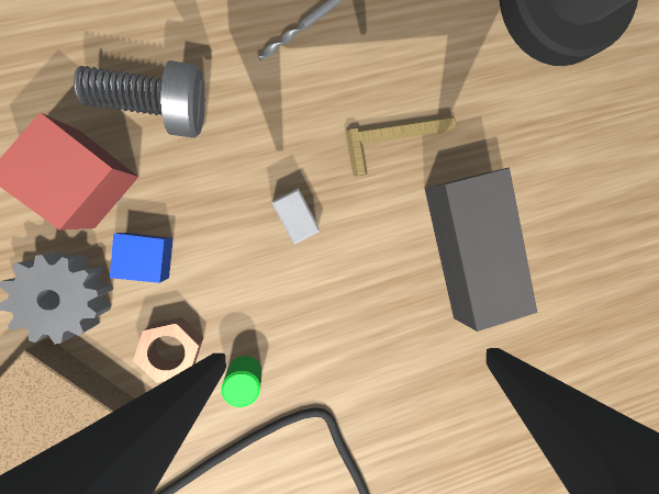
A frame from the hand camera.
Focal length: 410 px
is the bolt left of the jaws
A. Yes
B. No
A
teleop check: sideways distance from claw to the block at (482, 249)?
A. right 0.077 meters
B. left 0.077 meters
A
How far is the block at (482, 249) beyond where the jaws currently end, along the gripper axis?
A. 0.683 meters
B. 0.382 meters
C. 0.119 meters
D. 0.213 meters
C
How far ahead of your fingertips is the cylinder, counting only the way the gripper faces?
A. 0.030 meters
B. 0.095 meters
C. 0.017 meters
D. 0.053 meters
B
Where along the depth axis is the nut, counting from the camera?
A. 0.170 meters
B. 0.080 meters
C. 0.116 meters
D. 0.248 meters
D
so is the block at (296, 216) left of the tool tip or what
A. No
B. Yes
B
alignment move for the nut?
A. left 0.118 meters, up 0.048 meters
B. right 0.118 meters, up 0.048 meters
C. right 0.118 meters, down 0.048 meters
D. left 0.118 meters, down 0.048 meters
D
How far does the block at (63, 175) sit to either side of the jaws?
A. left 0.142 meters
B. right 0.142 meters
A
